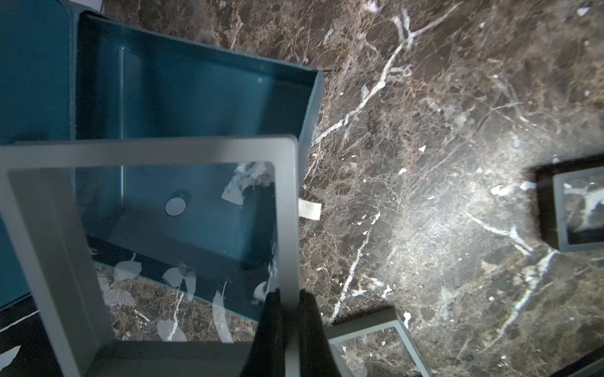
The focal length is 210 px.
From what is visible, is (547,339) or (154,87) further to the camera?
(547,339)

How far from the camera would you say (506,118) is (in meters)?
0.199

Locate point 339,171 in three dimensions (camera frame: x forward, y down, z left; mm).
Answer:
(251, -13, -51)

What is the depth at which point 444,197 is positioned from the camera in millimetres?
227

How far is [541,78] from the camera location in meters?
0.187

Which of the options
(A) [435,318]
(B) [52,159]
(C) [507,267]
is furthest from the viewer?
(A) [435,318]

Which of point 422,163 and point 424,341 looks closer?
point 422,163

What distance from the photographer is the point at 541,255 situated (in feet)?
0.698

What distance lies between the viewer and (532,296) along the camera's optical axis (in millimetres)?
222

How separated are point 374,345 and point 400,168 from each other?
0.742ft

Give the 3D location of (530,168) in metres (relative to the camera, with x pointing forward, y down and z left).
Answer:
(0.201, -0.013, -0.223)

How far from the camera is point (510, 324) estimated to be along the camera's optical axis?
233 millimetres

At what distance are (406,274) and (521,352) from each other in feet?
0.462

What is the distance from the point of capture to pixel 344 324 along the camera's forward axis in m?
0.286

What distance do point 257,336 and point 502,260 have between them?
27.8 centimetres

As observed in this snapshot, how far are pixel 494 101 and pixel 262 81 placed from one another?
0.219 meters

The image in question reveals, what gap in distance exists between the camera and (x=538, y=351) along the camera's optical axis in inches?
9.10
